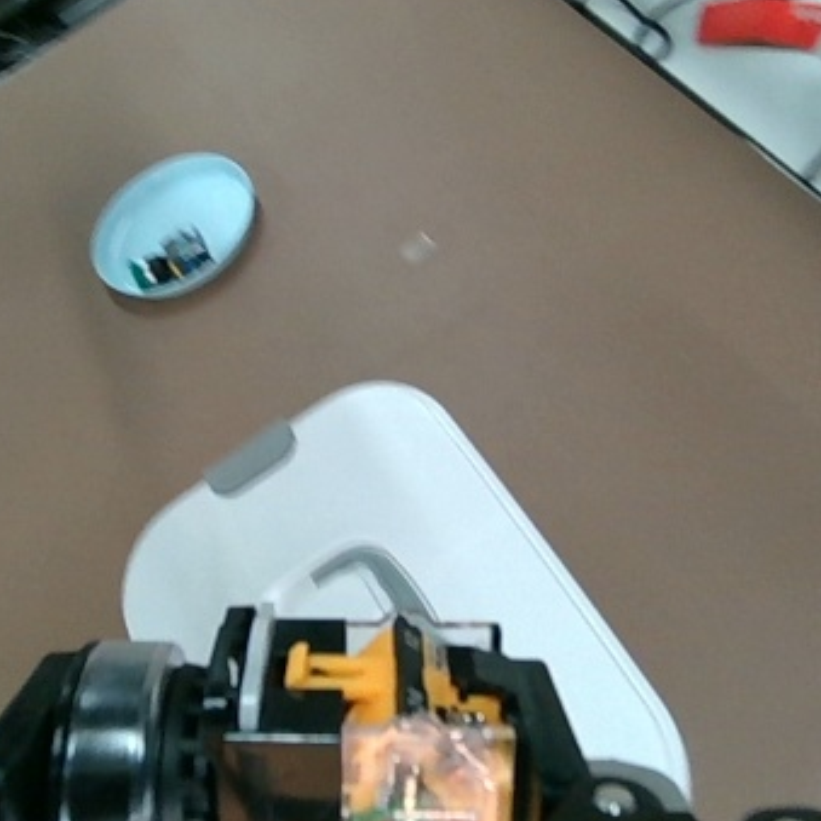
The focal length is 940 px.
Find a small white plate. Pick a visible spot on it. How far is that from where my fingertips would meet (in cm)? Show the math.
Where the fingertips would meet: pixel (302, 701), depth ≈ 16.4 cm
Small white plate: pixel (190, 192), depth ≈ 101.1 cm
Ahead = object depth - fingertip depth = 101.1 - 16.4 = 84.7 cm
Right of the fingertips ≈ -17.7 cm
Down from the fingertips ≈ -24.1 cm
Total distance = sqrt(ahead^2 + right^2 + down^2) = sqrt(84.7^2 + (-17.7)^2 + (-24.1)^2) = 89.8 cm
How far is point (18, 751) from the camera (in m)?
0.12
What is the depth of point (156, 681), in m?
0.13
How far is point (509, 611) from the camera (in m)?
0.50
